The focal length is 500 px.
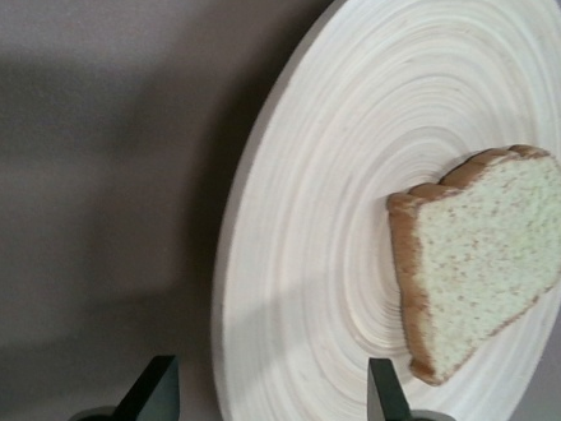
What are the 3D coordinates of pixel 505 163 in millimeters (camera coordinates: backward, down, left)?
(-288, -28, -134)

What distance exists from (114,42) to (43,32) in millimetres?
22

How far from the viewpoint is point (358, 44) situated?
19.6 centimetres

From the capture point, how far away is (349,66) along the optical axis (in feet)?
0.65

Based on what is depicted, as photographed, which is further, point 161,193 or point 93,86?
point 161,193

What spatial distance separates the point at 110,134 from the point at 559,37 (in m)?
0.27

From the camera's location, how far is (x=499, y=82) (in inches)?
11.18

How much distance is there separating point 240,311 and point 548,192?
0.778 feet

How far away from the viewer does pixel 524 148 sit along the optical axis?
1.000ft

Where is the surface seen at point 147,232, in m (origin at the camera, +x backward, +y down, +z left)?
(-0.192, 0.009, 0.051)

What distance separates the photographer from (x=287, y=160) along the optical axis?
183mm

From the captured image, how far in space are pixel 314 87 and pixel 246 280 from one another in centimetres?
7.4

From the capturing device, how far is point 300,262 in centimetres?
21.5

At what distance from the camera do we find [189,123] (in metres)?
0.20

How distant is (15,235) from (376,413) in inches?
4.92

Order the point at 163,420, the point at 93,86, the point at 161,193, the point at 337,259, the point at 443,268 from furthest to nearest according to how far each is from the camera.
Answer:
the point at 443,268
the point at 337,259
the point at 161,193
the point at 93,86
the point at 163,420

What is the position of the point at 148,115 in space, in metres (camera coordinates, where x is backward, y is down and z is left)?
(-0.184, -0.035, 0.048)

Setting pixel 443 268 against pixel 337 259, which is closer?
pixel 337 259

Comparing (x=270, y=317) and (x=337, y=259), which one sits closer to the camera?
(x=270, y=317)

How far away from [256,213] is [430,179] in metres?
0.14

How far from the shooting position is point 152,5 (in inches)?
6.99

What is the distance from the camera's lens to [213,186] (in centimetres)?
20.8

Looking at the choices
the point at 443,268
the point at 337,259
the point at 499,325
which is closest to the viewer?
the point at 337,259
